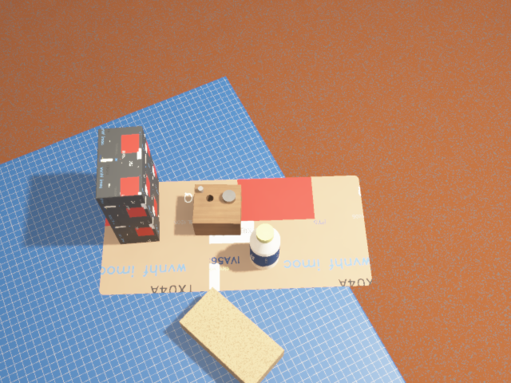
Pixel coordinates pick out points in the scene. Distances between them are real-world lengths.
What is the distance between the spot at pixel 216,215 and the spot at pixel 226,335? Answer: About 0.213 meters
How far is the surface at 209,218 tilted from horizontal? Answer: About 0 deg
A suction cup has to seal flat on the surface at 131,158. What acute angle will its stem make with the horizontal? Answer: About 90 deg
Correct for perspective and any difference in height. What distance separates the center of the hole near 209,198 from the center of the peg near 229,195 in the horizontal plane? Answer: About 0.035 meters
